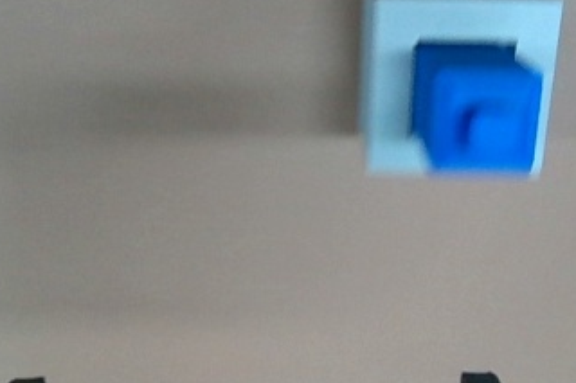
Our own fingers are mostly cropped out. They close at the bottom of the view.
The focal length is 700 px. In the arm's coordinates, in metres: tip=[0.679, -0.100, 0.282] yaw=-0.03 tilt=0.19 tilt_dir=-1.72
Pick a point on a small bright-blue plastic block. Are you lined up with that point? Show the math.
Small bright-blue plastic block: pixel (474, 96)
Where the gripper would land: (300, 76)
Error right in the picture ≈ 0.077 m
Error up in the picture ≈ 0.020 m, ignoring height (the point only appears below the landing spot because of the viewpoint)
Picture right, in the arm's axes = (cos(yaw), sin(yaw)) = (cos(-0.03), sin(-0.03)) = (1.000, -0.030)
Picture up, in the arm's axes = (-sin(yaw), cos(yaw)) = (0.030, 1.000)
Move = error right * picture right + error up * picture up = 0.077 * (1.000, -0.030) + 0.020 * (0.030, 1.000) = (0.078, 0.018) m
Target = tip + move = (0.679, -0.100) + (0.078, 0.018) = (0.757, -0.082) m
Distance to move = sqrt(0.078^2 + 0.018^2) = 0.080 m
Lined up (within 0.02 m)? 0.080 >= 0.02, so no
